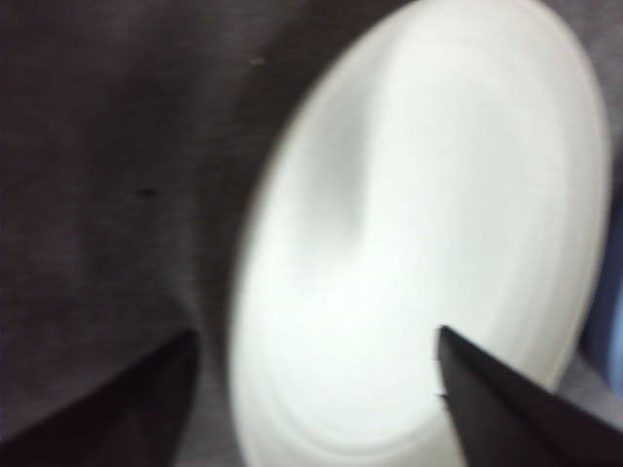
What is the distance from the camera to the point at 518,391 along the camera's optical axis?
8.6 centimetres

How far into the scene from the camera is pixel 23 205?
0.334 ft

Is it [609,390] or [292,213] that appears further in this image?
[609,390]

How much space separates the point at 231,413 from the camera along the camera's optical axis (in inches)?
5.81

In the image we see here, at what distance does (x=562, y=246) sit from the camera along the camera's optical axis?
0.234 meters

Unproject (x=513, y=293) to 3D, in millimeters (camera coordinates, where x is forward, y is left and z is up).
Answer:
(232, -102, -31)

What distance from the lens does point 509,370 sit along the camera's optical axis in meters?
0.096

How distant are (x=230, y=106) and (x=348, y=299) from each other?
78mm

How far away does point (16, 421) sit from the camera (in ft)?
0.361

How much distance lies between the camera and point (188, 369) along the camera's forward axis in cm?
11.2

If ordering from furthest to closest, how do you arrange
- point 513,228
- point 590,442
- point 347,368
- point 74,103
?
1. point 513,228
2. point 347,368
3. point 74,103
4. point 590,442

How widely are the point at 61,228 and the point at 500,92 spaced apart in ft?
0.530

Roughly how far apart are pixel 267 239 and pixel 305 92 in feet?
0.156

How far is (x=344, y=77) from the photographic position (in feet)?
0.437

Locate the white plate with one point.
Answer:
(438, 215)

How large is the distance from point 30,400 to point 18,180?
0.055m

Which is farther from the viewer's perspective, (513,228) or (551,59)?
(513,228)

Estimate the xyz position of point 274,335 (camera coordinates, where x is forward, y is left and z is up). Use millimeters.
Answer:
(144, 15, -33)
